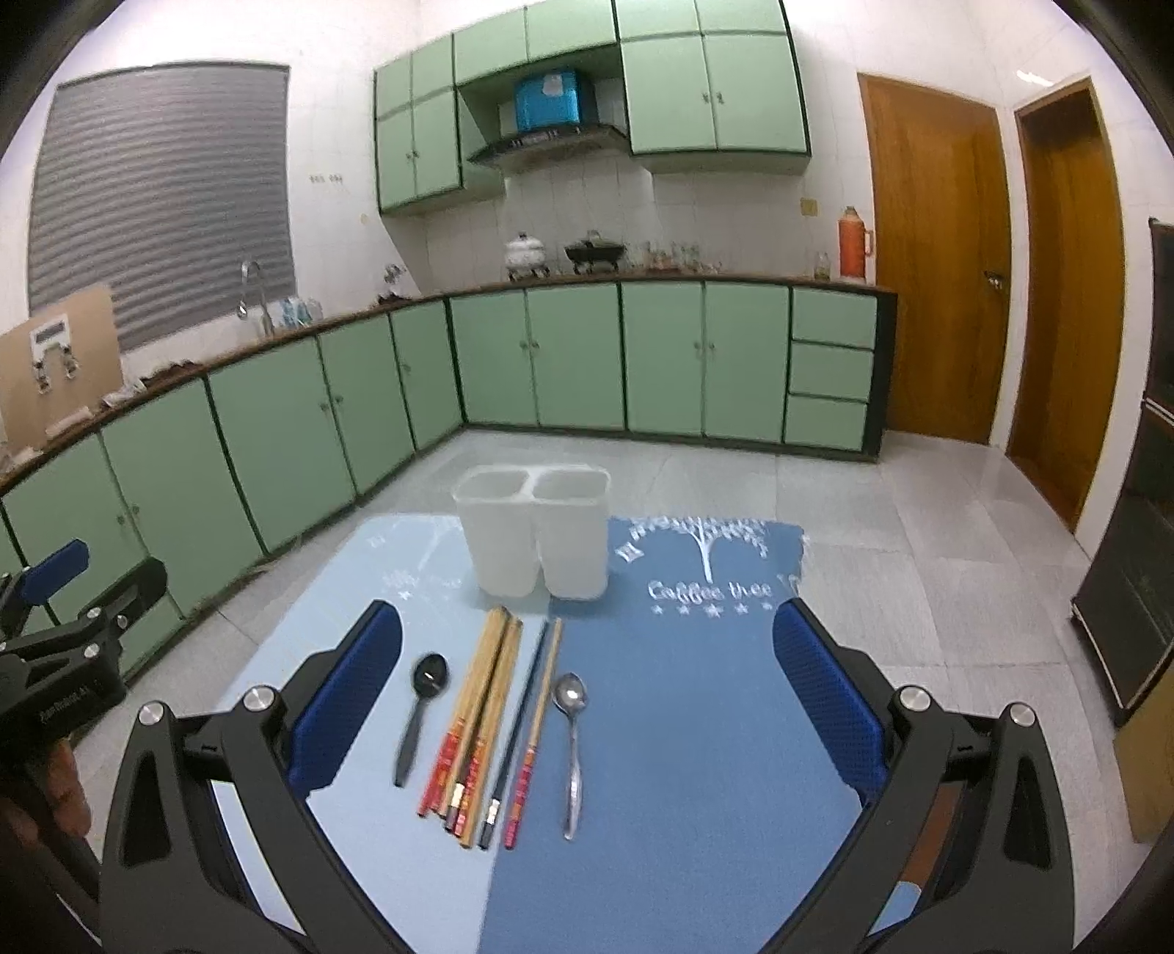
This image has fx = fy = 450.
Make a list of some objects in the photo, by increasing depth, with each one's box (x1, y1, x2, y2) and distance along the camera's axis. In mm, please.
wooden chopstick: [454, 619, 522, 848], 272 mm
silver metal spoon: [553, 672, 588, 841], 348 mm
black spoon: [393, 653, 448, 787], 362 mm
wooden chopstick: [418, 606, 509, 818], 429 mm
green cabinet: [209, 339, 355, 551], 1299 mm
orange thermos: [838, 206, 875, 280], 1456 mm
green cabinet: [319, 316, 414, 494], 1652 mm
green cabinet: [704, 283, 790, 443], 1702 mm
green cabinet: [621, 282, 703, 435], 1827 mm
green cabinet: [391, 301, 462, 450], 2002 mm
green cabinet: [526, 284, 624, 429], 2036 mm
green cabinet: [451, 291, 538, 425], 2150 mm

